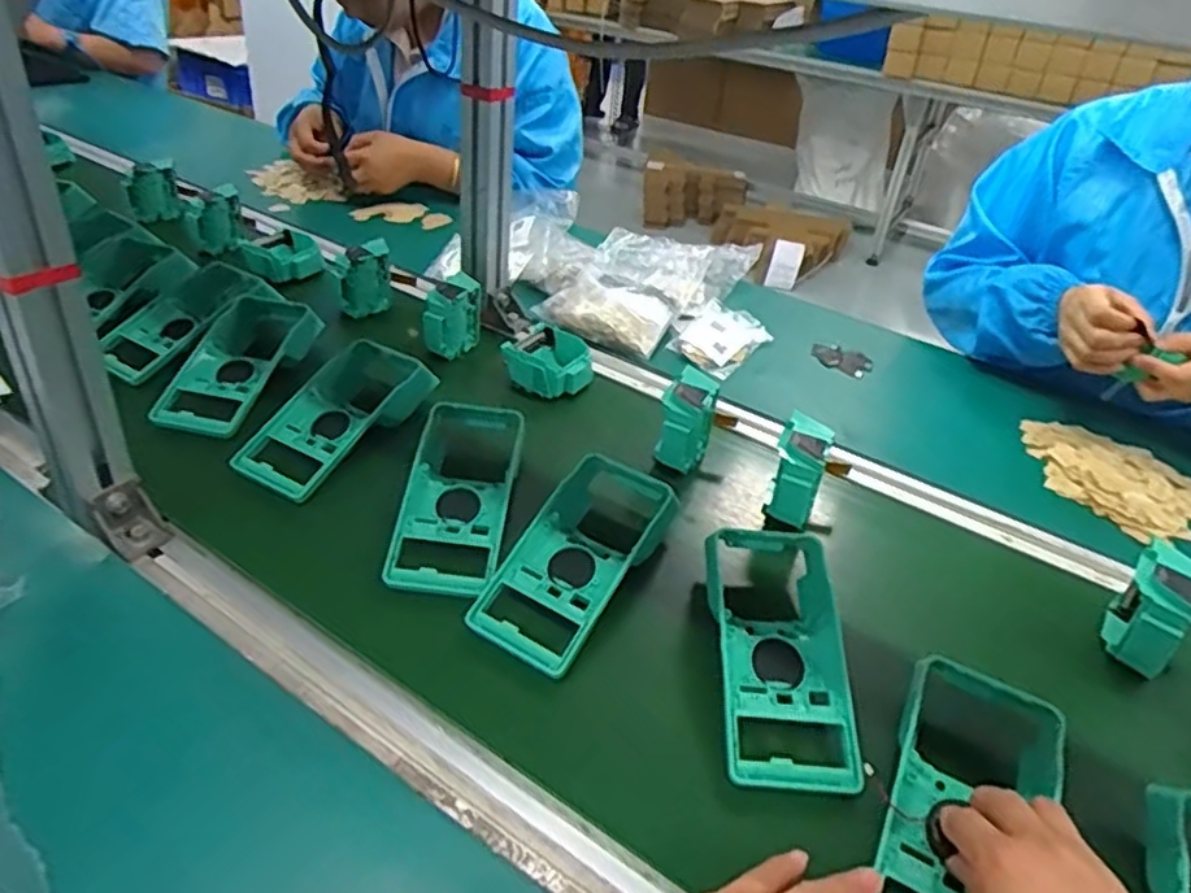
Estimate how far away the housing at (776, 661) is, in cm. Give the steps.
Edge pixels: (767, 531), (797, 792)
Physical span ≈ 17.7 cm
Span in pixels = sqrt((797 - 767)^2 + (792 - 531)^2) = 263 px
Focal length ≈ 790 px
Distance from the camera = focal length * physical span / span in pixels = 790 * 17.7 / 263 = 53.2 cm
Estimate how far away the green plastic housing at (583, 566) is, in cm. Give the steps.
Edge pixels: (640, 471), (507, 653)
Physical span ≈ 16.9 cm
Span in pixels = sqrt((640 - 507)^2 + (653 - 471)^2) = 225 px
Distance from the camera = focal length * physical span / span in pixels = 790 * 16.9 / 225 = 59.3 cm
